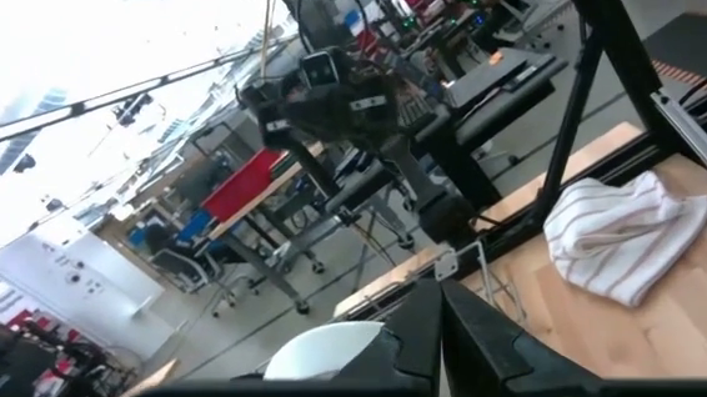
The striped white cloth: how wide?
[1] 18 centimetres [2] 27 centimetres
1

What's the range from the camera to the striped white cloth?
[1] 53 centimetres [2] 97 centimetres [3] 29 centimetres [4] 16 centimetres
1

